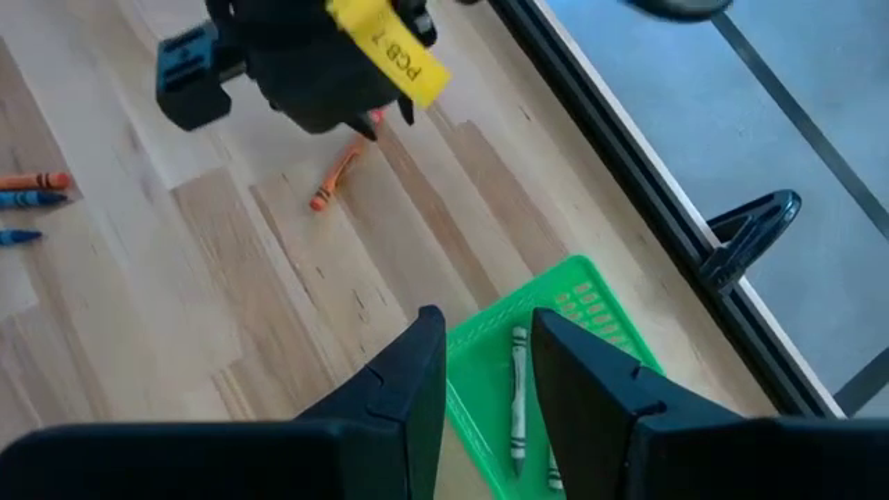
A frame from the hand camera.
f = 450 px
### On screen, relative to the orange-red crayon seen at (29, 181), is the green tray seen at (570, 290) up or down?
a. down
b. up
a

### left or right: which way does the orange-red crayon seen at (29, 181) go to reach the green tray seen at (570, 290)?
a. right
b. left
a

